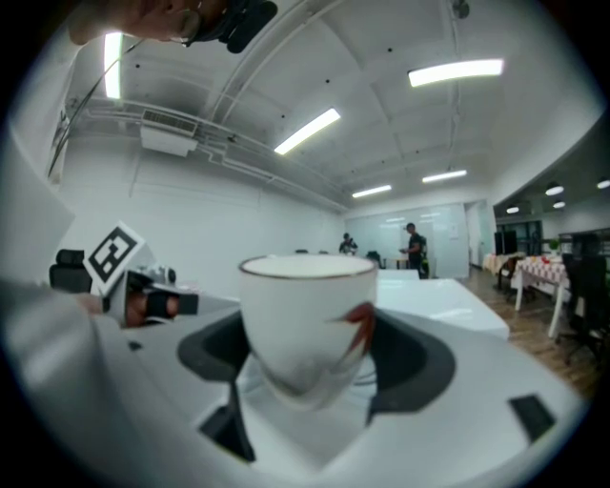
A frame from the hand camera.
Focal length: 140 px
Is the separation between the surface at [187, 166] and the camera under 4.9 m?
=> Yep
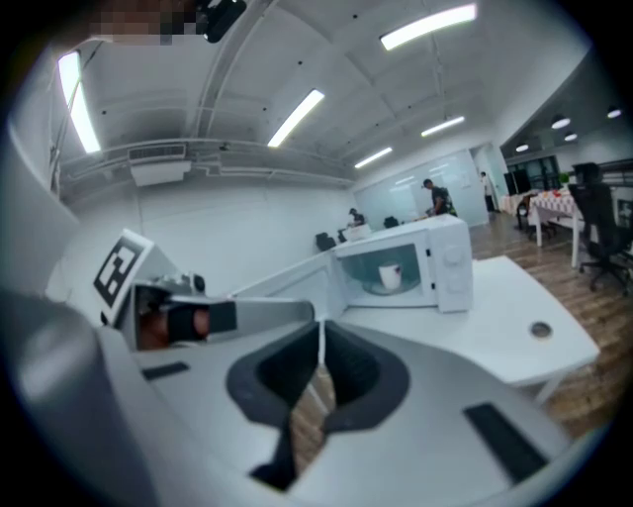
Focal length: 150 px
Is the separation between the surface at [404, 278] and the camera under 0.2 m?
=> Nope
